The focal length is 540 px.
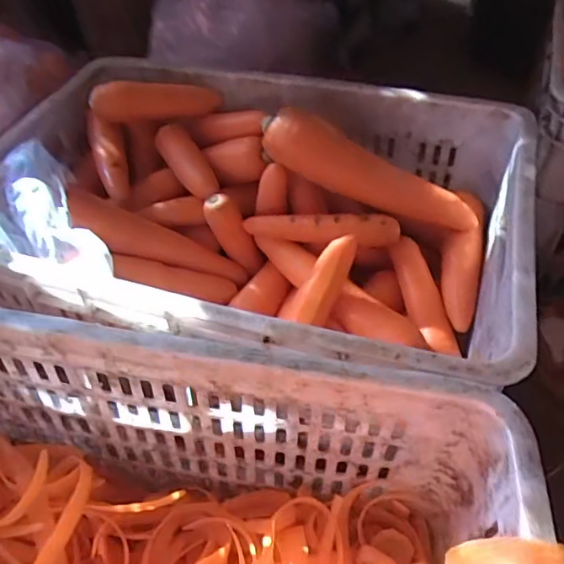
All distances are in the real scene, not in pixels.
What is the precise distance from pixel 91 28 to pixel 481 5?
983 millimetres

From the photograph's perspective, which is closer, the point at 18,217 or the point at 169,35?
the point at 18,217

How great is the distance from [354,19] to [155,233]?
1.023 m

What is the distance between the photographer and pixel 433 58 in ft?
4.539

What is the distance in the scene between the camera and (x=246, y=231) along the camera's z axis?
1.994 ft

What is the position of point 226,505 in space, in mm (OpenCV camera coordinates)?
(-48, 194, 470)

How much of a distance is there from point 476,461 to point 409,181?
0.323 m

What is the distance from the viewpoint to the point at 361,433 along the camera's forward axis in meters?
0.378

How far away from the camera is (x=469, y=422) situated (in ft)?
1.122

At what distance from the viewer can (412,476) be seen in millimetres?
412

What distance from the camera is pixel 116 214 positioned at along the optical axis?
558 millimetres

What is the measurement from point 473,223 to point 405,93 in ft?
0.543

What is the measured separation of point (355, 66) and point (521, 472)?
115.7cm

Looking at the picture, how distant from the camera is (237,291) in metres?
0.610

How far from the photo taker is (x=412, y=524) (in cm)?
45.5

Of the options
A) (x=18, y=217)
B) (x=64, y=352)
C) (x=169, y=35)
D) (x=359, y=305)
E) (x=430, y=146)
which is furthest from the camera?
(x=169, y=35)

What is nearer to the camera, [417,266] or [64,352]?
[64,352]

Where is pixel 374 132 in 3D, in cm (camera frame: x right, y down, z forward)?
(10.9, -17.6, 64.0)

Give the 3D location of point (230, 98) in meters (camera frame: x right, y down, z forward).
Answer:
(-0.063, -0.225, 0.664)

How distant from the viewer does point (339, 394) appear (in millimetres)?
346

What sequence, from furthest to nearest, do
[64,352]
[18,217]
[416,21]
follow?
[416,21], [18,217], [64,352]

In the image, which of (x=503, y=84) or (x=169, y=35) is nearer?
(x=169, y=35)

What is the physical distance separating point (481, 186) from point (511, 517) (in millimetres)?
434
